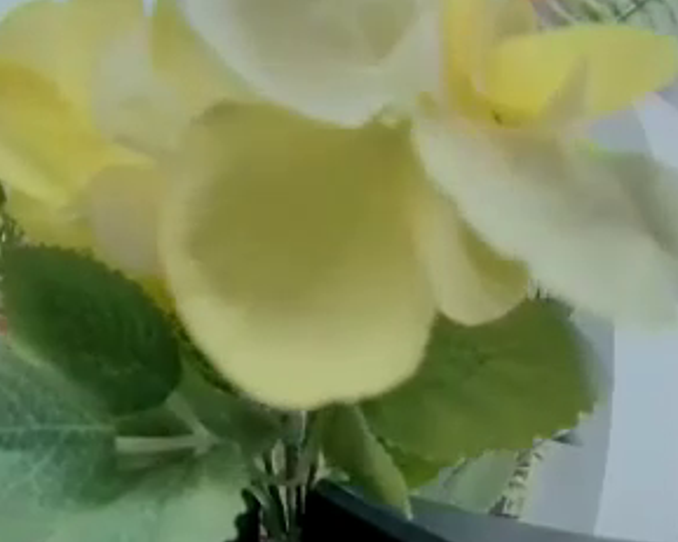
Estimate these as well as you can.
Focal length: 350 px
Looking at this photo, what's the depth of the spot at 590,475?
about 0.568 m
Quick one: depth of the spot at 592,437?
about 0.606 m
Okay, how far behind the spot at 580,512 does the spot at 608,350 sit?
about 0.116 m
